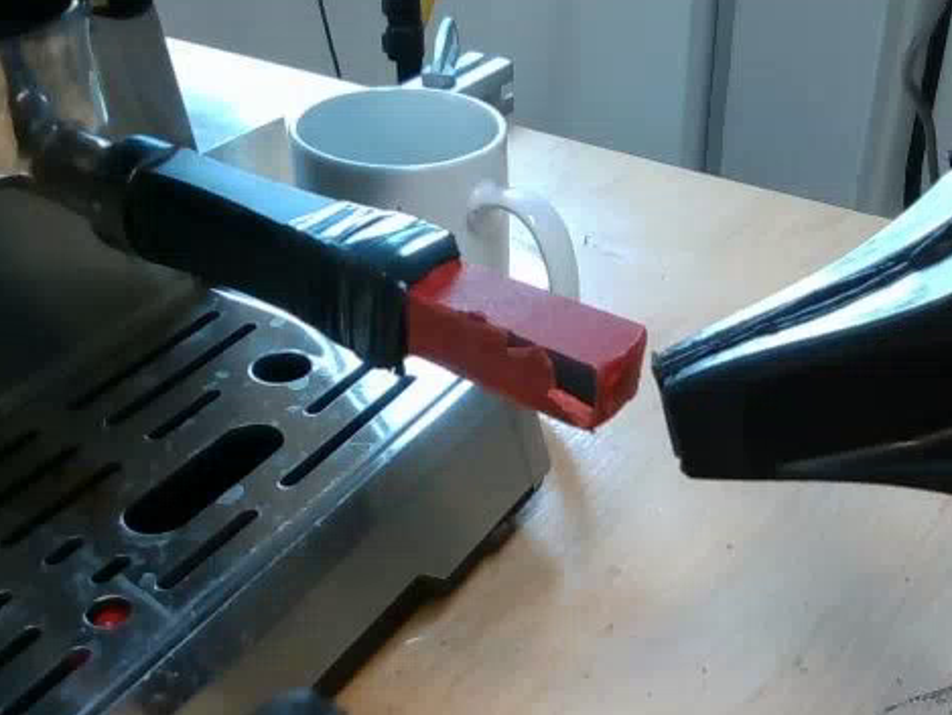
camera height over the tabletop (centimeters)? Approximately 27.4 centimeters
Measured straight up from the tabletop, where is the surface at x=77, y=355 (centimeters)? Approximately 5.5 centimeters
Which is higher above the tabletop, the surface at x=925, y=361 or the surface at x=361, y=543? The surface at x=925, y=361
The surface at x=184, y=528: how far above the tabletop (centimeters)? Approximately 5.6 centimeters
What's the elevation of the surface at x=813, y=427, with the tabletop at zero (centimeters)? Approximately 15.2 centimeters
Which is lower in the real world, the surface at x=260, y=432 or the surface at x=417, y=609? The surface at x=417, y=609
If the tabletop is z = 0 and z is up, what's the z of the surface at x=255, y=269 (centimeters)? Approximately 14.6 centimeters
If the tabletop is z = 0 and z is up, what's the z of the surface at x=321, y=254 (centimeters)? Approximately 15.5 centimeters
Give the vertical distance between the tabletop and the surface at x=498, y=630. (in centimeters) Approximately 0.0 centimeters
